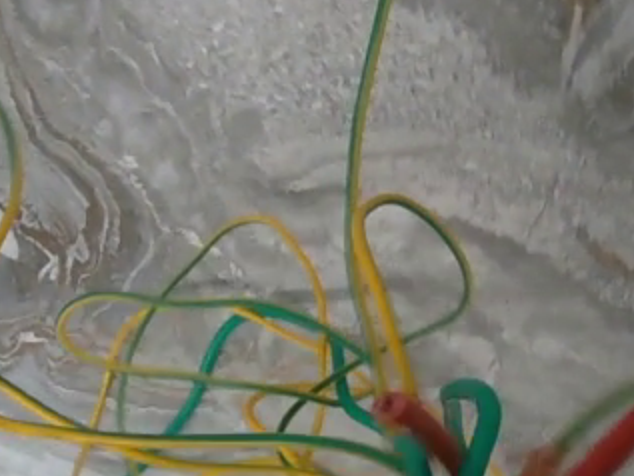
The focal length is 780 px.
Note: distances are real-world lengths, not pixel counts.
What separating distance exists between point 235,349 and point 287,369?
1.7 centimetres

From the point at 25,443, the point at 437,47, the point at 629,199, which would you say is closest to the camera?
the point at 629,199

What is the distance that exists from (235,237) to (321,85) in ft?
0.161

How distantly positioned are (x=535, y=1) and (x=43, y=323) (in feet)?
0.574

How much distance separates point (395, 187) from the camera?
0.208 metres

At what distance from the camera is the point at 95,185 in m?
0.253

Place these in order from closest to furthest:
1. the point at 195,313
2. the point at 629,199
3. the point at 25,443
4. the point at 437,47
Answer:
the point at 629,199, the point at 437,47, the point at 195,313, the point at 25,443

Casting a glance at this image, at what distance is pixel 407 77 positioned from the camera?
0.211 meters

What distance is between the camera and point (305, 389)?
0.695 feet

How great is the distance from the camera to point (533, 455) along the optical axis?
180 mm

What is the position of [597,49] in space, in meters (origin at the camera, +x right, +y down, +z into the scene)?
(0.069, -0.047, 0.188)

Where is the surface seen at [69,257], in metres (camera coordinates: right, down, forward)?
(-0.076, 0.006, 0.254)

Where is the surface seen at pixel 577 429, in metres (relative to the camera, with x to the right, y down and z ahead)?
(0.062, 0.045, 0.177)

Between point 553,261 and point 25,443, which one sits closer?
point 553,261

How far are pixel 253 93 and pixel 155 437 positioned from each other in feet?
0.336

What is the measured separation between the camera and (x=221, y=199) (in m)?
0.232

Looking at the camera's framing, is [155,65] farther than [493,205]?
Yes

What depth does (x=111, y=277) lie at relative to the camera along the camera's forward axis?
0.246 meters

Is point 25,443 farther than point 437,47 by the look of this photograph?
Yes

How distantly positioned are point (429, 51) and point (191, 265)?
0.298 feet

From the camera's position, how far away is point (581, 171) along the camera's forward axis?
7.33 inches

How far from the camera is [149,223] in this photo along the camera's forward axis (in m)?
0.242

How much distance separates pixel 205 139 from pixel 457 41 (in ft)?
0.259
